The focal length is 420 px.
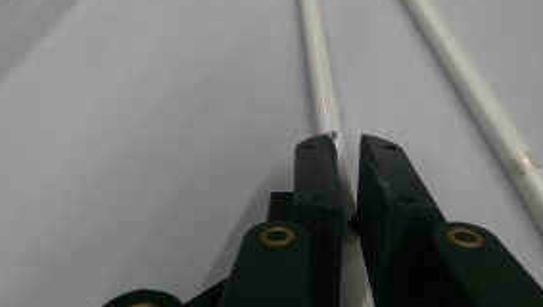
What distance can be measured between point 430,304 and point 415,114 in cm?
7.1

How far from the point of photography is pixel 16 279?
4.55 inches

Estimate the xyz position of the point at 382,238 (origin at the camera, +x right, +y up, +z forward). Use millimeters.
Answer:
(20, -15, 74)

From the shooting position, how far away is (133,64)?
142mm

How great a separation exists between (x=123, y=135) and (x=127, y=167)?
11 mm

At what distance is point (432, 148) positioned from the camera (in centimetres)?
12.0

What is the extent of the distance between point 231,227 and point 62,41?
3.55 inches

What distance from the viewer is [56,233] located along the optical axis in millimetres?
120

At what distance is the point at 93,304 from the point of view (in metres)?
0.111

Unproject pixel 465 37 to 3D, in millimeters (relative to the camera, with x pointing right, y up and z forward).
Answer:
(66, 39, 135)

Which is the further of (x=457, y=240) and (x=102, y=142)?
(x=102, y=142)

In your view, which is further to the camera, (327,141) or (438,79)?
(438,79)

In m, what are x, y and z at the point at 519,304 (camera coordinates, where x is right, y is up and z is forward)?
(0.032, -0.019, 0.051)

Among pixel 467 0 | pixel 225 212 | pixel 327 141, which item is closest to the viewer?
pixel 327 141

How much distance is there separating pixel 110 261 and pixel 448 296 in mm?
89

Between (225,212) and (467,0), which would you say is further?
(467,0)

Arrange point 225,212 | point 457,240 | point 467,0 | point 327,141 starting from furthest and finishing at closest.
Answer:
point 467,0, point 225,212, point 327,141, point 457,240

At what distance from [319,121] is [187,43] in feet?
0.178

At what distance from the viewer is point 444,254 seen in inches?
2.43

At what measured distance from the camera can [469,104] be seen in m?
0.124

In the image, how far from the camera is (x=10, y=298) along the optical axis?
0.373ft

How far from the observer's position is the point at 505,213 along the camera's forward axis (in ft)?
0.361

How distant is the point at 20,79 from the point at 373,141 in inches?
4.65
